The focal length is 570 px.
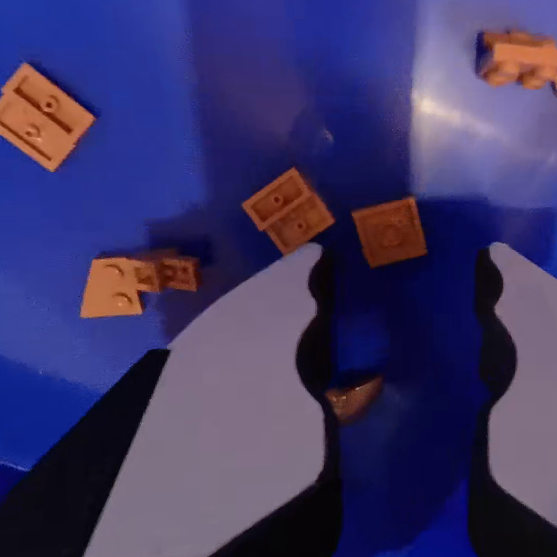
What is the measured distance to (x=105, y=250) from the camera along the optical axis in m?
0.155

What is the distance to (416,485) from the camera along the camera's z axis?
0.589 ft

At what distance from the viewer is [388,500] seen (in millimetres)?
184

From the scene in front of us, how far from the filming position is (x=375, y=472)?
179mm

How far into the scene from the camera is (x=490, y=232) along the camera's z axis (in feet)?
0.454

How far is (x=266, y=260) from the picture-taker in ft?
0.494

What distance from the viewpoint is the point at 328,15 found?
0.123 m

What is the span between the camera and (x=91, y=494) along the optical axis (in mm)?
76

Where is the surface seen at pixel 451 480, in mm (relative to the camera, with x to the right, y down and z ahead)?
(59, 67, 177)

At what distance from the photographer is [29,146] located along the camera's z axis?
0.465ft
